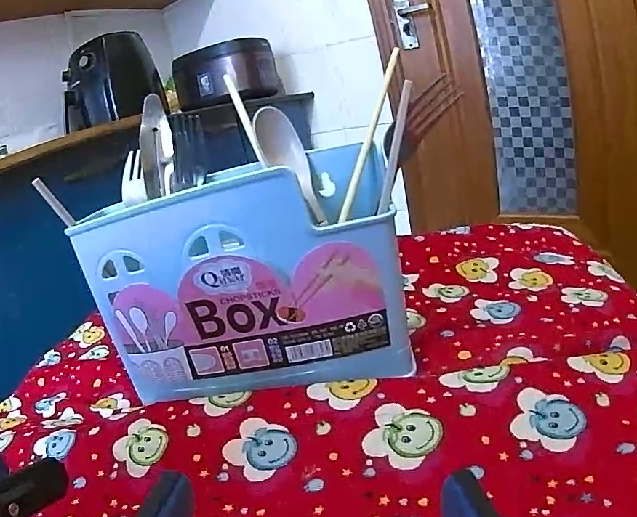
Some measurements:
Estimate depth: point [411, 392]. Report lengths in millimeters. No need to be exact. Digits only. 227
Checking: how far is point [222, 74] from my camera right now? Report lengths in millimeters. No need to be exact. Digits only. 1225
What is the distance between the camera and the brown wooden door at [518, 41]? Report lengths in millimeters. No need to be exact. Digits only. 1120
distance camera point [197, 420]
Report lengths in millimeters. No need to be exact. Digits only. 237
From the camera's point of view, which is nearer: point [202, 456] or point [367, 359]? point [202, 456]
